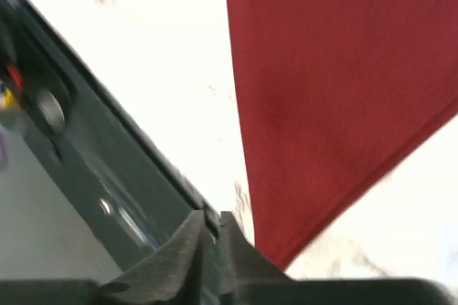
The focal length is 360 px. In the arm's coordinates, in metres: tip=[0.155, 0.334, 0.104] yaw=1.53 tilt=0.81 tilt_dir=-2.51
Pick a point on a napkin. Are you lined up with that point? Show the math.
Napkin: at (370, 70)
Going straight down, the gripper lands at: (287, 176)
Gap right in the picture: about 0.042 m
Gap up in the picture: about 0.059 m
Picture right, in the arm's axes = (cos(yaw), sin(yaw)) = (cos(1.53), sin(1.53)) = (0.041, 0.999)
Picture up, in the arm's axes = (-sin(yaw), cos(yaw)) = (-0.999, 0.041)
Move = gap right * picture right + gap up * picture up = 0.042 * (0.041, 0.999) + 0.059 * (-0.999, 0.041) = (-0.057, 0.044) m
New position = tip + move = (0.155, 0.334) + (-0.057, 0.044) = (0.098, 0.378) m
Distance to move = sqrt((-0.057)^2 + 0.044^2) = 0.072 m
Lined up (within 0.02 m)? 0.072 >= 0.02, so no
